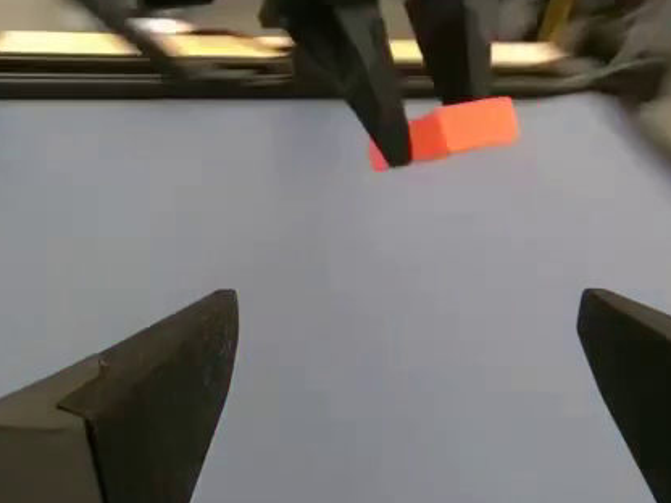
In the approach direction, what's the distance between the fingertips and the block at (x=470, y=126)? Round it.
Looks like 7cm.
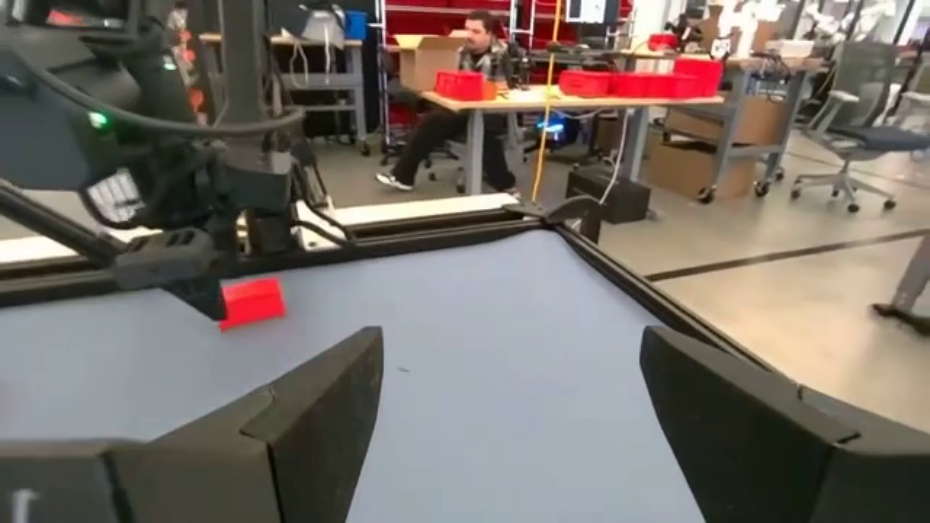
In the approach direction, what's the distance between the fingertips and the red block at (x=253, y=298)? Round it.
Looks like 30cm.
